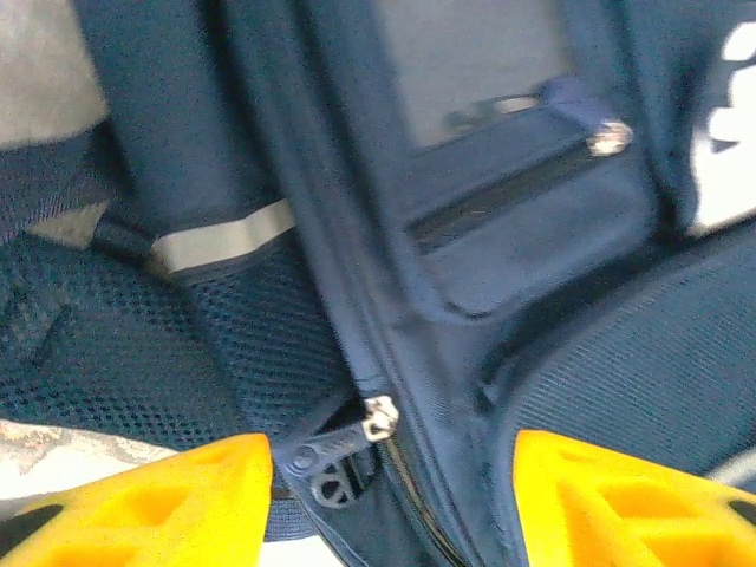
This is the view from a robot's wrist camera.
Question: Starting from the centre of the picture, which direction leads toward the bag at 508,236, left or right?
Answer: right

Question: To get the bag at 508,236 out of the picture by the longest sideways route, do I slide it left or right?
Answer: left

